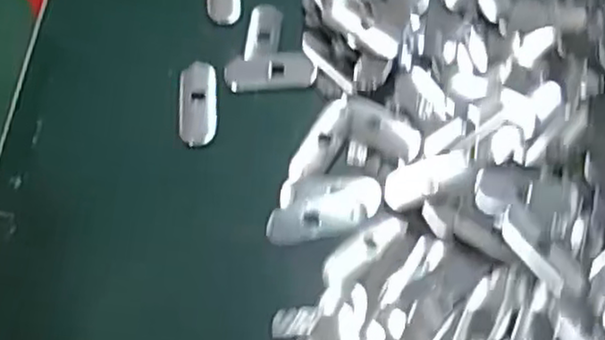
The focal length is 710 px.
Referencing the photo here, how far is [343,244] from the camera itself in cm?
35.1

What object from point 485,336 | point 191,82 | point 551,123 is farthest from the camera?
point 191,82

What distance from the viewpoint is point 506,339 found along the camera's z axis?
30.8cm

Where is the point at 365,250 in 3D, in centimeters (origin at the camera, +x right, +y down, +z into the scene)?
(3.1, 4.0, 35.0)

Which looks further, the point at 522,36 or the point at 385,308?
the point at 522,36

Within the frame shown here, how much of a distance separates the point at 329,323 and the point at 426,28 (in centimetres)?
17.2

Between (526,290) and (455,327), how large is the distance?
4.0 cm

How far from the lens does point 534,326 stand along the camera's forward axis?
31.1 centimetres

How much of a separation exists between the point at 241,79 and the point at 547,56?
0.168m

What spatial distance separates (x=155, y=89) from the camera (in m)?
0.406

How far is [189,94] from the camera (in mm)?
398

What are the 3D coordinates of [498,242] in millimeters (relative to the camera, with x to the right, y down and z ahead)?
(94, 35, 336)

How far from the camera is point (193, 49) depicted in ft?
1.364

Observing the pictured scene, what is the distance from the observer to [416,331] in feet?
1.030

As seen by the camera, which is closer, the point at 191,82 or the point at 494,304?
the point at 494,304

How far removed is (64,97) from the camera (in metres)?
0.404

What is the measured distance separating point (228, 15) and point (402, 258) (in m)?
0.180

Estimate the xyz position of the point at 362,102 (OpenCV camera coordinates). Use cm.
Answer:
(3.3, -3.7, 38.7)

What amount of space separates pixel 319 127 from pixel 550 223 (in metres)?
0.128

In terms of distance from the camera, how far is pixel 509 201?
343 millimetres

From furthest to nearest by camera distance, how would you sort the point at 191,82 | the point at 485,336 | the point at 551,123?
the point at 191,82, the point at 551,123, the point at 485,336

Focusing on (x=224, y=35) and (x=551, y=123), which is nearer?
(x=551, y=123)

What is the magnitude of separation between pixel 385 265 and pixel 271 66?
0.133 meters
